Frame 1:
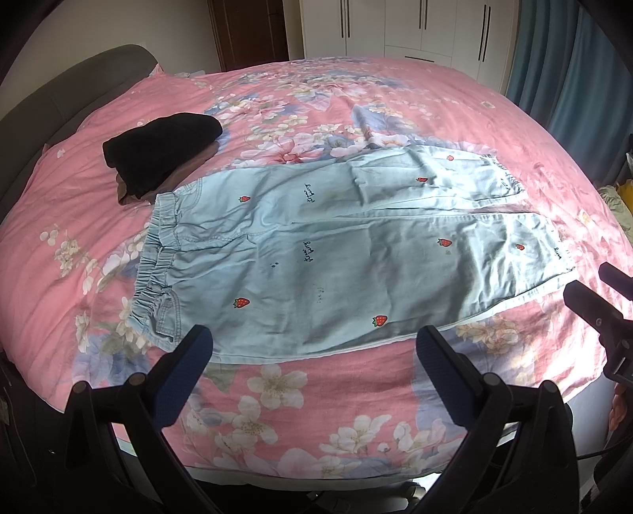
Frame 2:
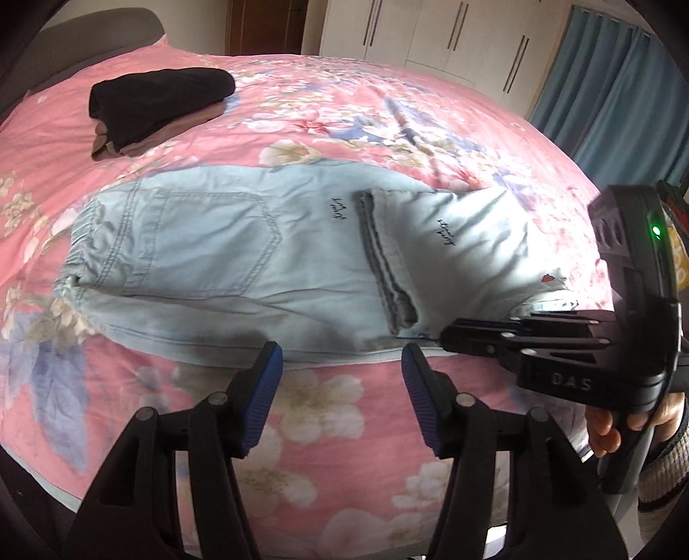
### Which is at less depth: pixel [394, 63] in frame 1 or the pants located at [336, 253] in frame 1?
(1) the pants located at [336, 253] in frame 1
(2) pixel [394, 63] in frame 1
(1)

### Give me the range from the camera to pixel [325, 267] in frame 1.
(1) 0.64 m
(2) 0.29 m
(2)

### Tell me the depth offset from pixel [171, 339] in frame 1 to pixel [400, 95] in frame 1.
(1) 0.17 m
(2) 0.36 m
(2)

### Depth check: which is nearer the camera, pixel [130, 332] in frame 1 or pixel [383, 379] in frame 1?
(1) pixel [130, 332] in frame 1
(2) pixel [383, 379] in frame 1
(2)

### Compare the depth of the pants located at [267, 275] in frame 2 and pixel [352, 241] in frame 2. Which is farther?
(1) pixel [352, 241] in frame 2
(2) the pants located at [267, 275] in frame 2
(1)

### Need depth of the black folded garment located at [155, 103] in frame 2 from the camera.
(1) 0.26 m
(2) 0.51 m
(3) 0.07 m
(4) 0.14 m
(1)

